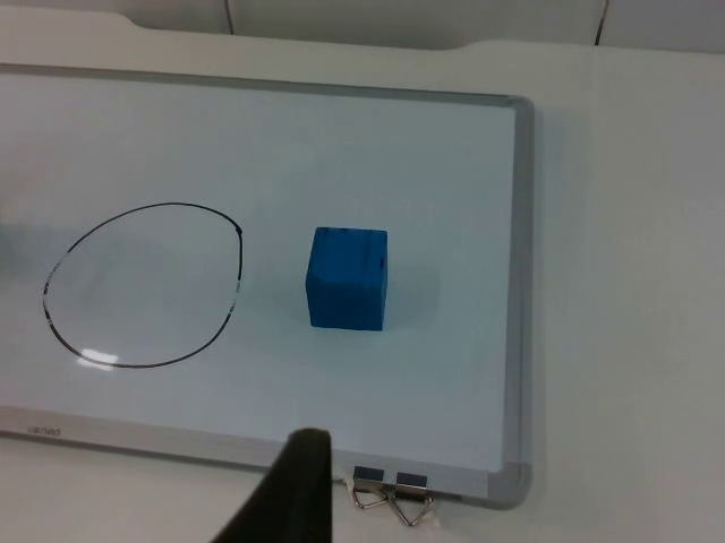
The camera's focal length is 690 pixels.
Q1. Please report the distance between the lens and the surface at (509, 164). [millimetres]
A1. About 575 mm from the camera.

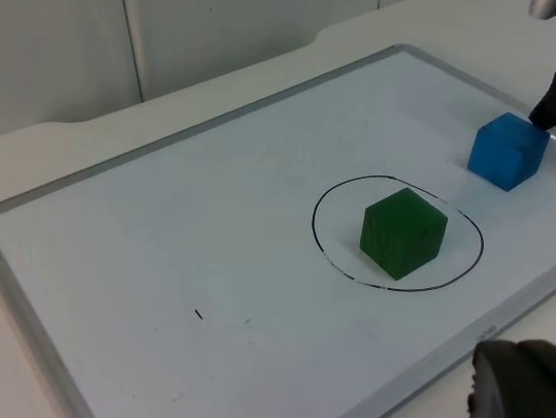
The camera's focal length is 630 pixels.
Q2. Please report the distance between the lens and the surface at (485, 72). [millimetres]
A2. About 801 mm from the camera.

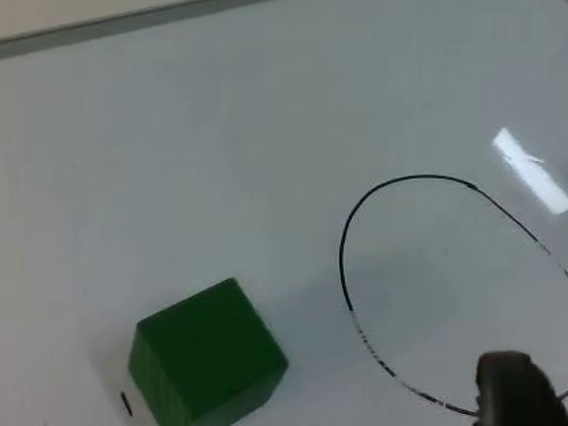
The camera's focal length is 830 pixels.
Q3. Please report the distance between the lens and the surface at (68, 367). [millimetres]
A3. About 384 mm from the camera.

